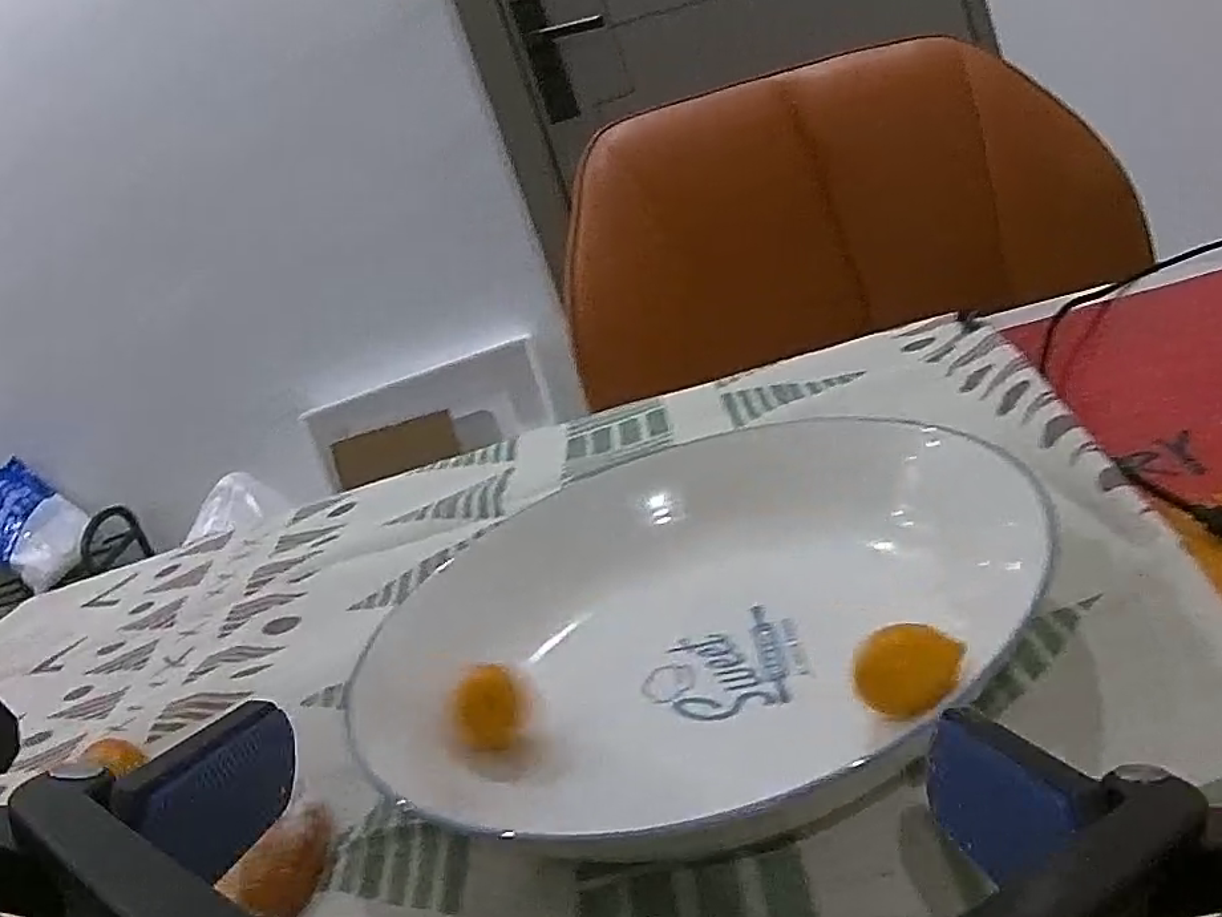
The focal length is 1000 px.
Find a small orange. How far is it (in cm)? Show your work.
Pixel: (905, 673)
Edge pixels: (879, 712), (930, 627)
Apparent size = √((930 - 879)² + (712 - 627)²) = 99 px
Physical size ≈ 2.5 cm
Depth = focal length · physical size / apparent size = 1000 · 2.5 / 99 = 25.3 cm
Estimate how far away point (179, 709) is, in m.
0.37
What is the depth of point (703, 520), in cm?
35.4
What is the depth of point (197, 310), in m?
1.78
